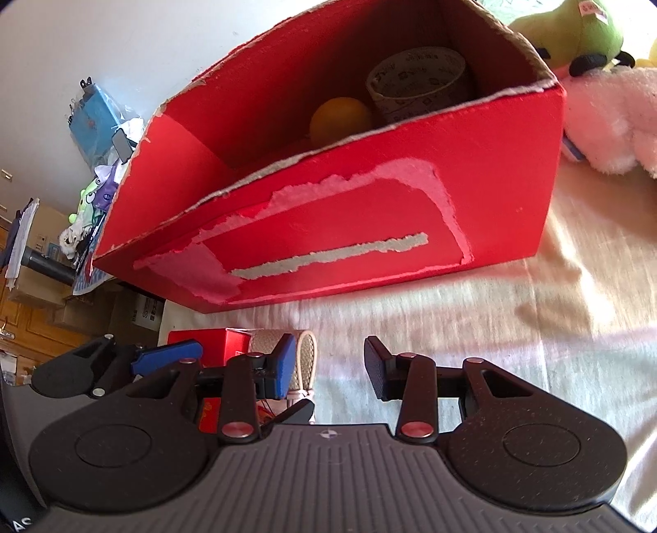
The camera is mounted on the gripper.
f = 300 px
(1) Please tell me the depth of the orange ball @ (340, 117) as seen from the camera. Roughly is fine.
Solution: 23 centimetres
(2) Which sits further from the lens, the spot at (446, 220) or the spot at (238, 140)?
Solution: The spot at (238, 140)
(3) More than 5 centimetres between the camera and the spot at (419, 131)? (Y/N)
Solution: Y
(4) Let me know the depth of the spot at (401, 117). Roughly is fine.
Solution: 21 centimetres
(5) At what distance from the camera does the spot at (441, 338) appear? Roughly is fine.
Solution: 18 centimetres
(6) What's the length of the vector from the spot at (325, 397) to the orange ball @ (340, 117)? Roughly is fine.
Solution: 21 centimetres
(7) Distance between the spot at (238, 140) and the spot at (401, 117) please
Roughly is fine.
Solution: 20 centimetres
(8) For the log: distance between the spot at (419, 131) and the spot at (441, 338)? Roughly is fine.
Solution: 13 centimetres
